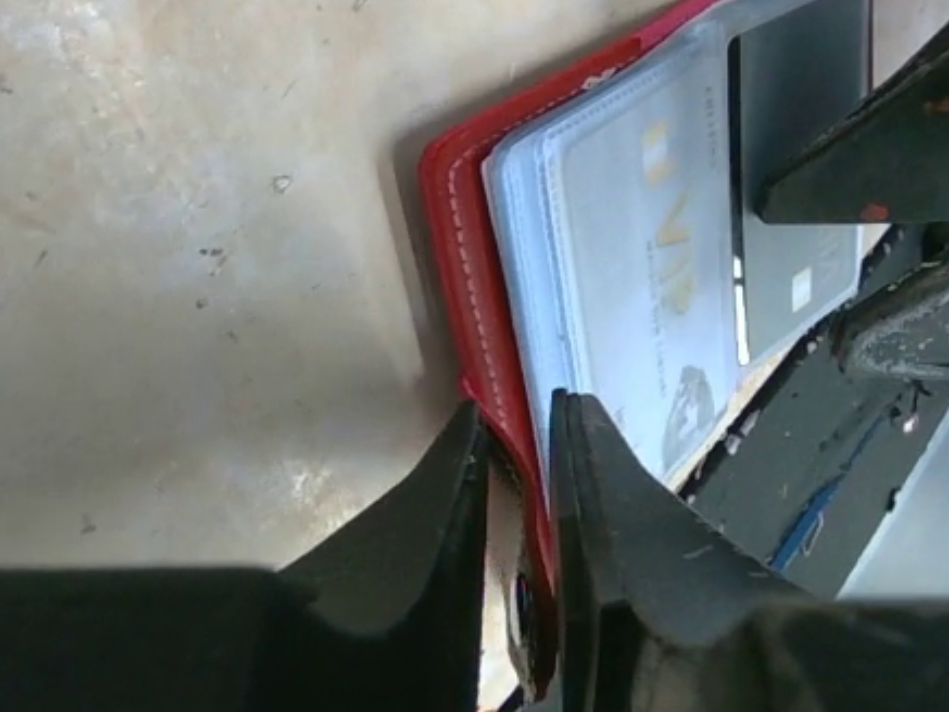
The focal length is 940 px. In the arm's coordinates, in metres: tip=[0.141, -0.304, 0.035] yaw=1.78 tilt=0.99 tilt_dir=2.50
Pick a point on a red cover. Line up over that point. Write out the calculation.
Red cover: pixel (457, 202)
Spot straight below the gripper: (427, 379)
Gap right in the image ≈ -0.002 m
Gap up in the image ≈ 0.033 m
Image right, in the arm's axes = (cos(yaw), sin(yaw)) = (cos(1.78), sin(1.78)) = (-0.208, 0.978)
Image up, in the arm's axes = (-sin(yaw), cos(yaw)) = (-0.978, -0.208)
Move = gap right * image right + gap up * image up = -0.002 * (-0.208, 0.978) + 0.033 * (-0.978, -0.208) = (-0.032, -0.009) m
Target = tip + move = (0.141, -0.304) + (-0.032, -0.009) = (0.109, -0.313) m
Distance to move = sqrt((-0.032)^2 + (-0.009)^2) = 0.033 m
Lined up already (within 0.02 m)? 0.033 >= 0.02, so no
